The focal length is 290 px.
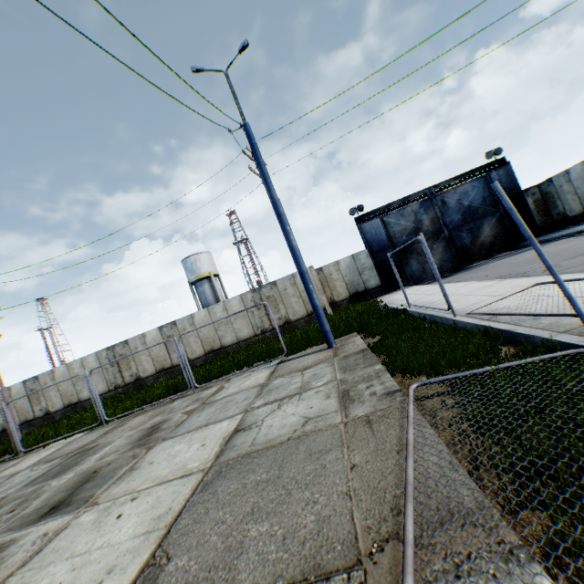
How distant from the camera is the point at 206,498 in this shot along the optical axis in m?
3.30

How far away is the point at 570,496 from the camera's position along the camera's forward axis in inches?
71.7

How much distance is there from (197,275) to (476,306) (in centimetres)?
3473

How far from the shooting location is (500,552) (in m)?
1.60

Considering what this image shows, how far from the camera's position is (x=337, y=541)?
208 centimetres

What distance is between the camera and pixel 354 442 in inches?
129

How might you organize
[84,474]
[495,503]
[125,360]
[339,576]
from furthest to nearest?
[125,360]
[84,474]
[495,503]
[339,576]

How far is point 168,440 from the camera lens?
609cm

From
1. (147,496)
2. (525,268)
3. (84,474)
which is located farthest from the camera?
(525,268)

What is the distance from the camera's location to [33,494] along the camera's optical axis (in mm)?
5984

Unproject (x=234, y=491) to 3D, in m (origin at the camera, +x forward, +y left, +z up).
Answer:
(3.23, 0.64, -2.21)

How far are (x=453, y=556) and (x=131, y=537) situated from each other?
3179mm

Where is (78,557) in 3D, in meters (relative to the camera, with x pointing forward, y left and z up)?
(3.12, 2.28, -2.84)

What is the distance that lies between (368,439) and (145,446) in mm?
5288

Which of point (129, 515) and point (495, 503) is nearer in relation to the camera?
point (495, 503)

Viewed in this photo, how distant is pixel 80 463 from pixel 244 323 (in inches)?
490

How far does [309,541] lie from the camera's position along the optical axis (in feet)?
7.13

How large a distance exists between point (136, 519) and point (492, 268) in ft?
54.9

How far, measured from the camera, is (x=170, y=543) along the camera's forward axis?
277cm

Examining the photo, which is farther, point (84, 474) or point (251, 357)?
point (251, 357)

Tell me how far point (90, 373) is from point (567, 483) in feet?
43.4

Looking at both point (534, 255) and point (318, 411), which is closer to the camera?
point (318, 411)

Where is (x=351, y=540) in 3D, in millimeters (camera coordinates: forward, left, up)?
(2045, -419, -1741)
